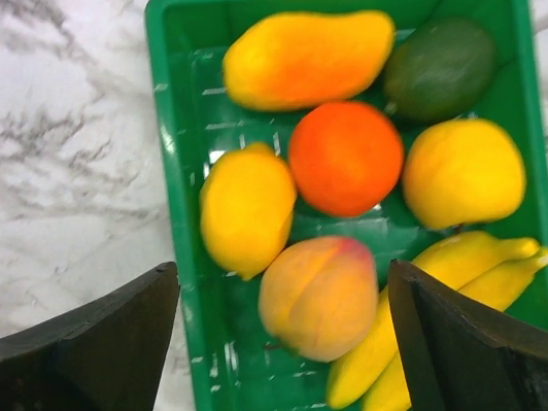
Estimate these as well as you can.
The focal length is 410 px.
Which of the lemon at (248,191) or the dark green fruit at (440,70) leaves more empty space between itself and the top of the image?
A. the dark green fruit
B. the lemon
-> B. the lemon
Would the dark green fruit at (440,70) be left of centre in a horizontally flipped copy of this image?
A. no
B. yes
-> B. yes
Is the dark green fruit at (440,70) less or more of a hazard to an arm working on the right side of the view than to one on the left?
A. more
B. less
-> A. more
If objects in the photo were listed from top to bottom, which of the dark green fruit at (440,70) or the lemon would come earlier?
A. the lemon
B. the dark green fruit
-> B. the dark green fruit
